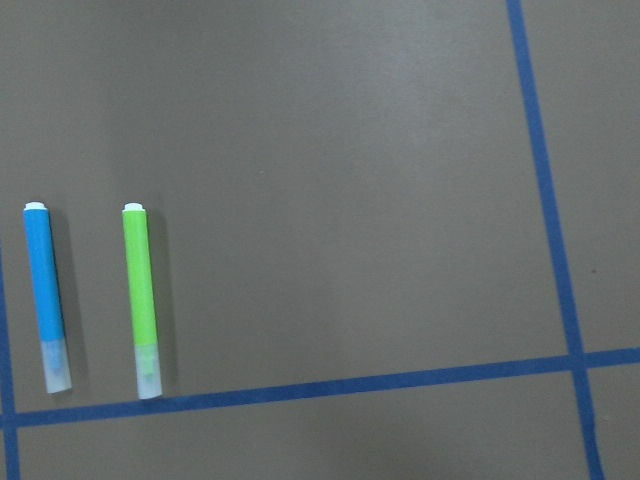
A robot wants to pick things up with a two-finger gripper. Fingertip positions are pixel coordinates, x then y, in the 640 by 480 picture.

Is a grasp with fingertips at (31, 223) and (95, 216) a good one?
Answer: No

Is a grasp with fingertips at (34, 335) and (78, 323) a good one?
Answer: Yes

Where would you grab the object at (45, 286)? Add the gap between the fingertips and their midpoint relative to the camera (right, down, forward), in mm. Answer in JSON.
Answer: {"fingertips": [[29, 299], [75, 290]], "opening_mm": 35, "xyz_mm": [-192, 41, 330]}

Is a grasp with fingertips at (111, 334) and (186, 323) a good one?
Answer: Yes

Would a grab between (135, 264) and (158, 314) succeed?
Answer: No

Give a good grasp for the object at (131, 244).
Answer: [[122, 301], [171, 295]]

